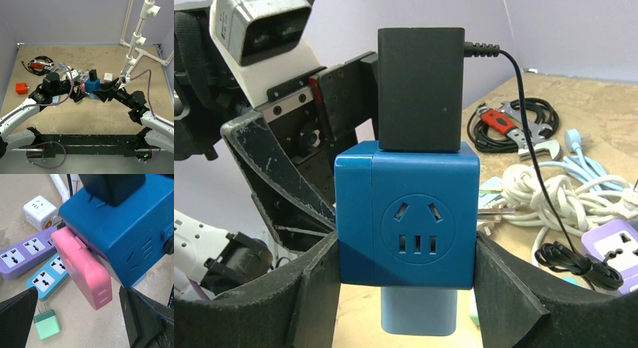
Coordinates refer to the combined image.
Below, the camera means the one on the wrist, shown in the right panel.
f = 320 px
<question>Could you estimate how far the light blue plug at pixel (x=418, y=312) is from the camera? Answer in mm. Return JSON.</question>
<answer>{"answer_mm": 142}</answer>
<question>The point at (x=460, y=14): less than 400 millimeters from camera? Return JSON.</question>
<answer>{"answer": false}</answer>
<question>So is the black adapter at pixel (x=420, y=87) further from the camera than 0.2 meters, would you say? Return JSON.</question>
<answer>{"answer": false}</answer>
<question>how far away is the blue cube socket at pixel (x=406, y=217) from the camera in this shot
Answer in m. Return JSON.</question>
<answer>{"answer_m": 0.124}</answer>
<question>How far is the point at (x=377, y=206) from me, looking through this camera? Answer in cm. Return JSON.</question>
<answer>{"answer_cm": 12.4}</answer>
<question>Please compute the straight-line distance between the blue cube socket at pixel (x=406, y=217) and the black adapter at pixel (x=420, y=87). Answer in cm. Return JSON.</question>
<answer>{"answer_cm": 5.2}</answer>
